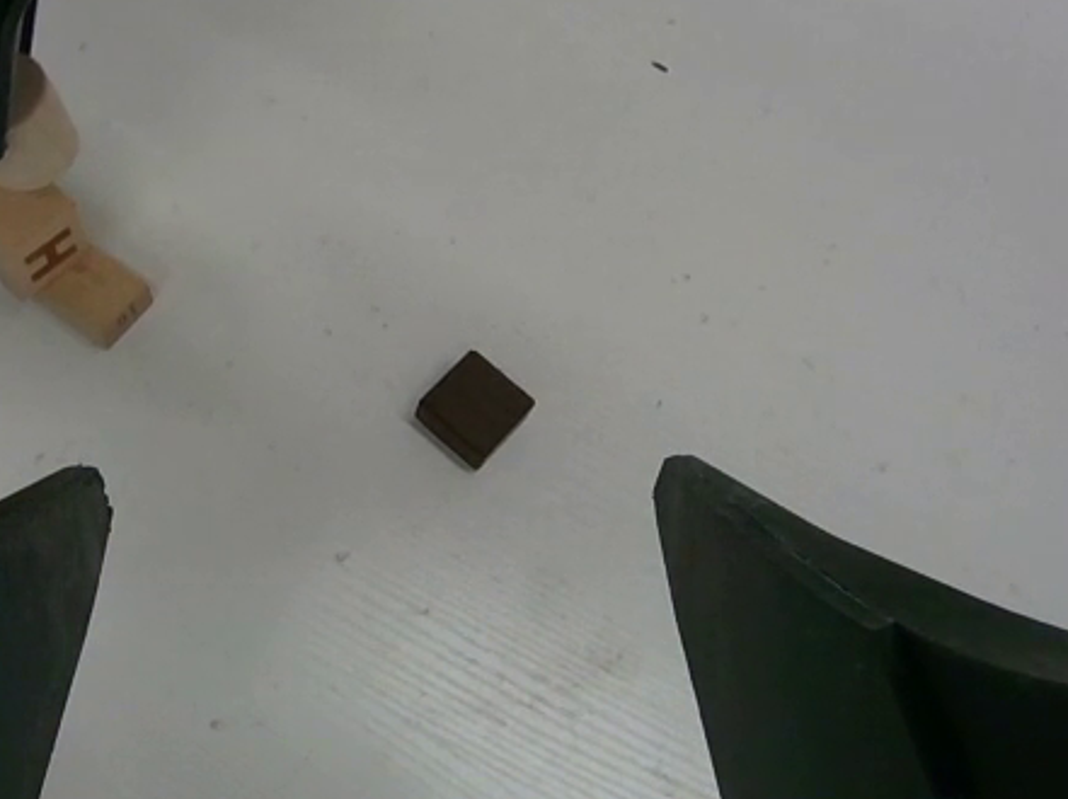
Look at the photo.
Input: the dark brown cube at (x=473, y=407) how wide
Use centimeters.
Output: Measured across, the dark brown cube at (x=473, y=407) comes to 3.0 cm.
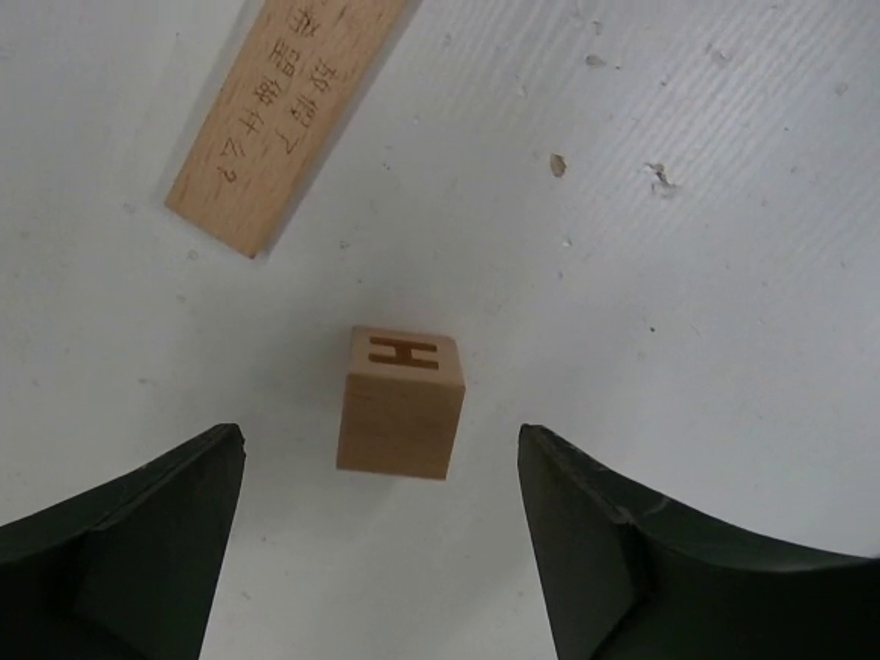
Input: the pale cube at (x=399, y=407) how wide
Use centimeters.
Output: Measured across, the pale cube at (x=399, y=407) comes to 3.0 cm.
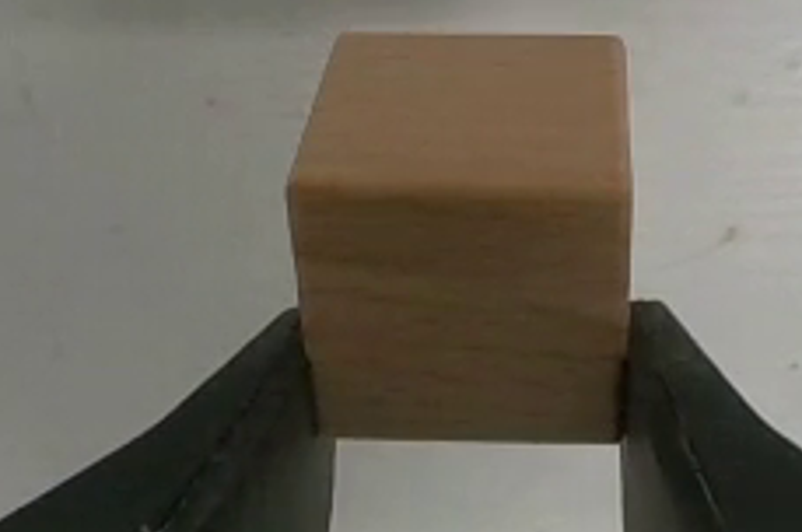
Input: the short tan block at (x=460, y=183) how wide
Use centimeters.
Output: Measured across, the short tan block at (x=460, y=183) comes to 3.1 cm.
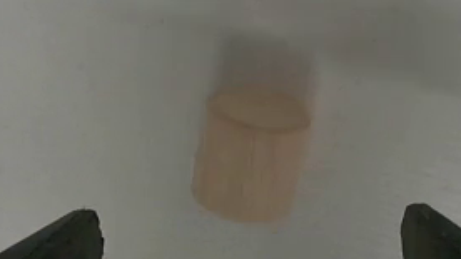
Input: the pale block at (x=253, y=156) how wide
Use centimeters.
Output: Measured across, the pale block at (x=253, y=156) comes to 3.1 cm.
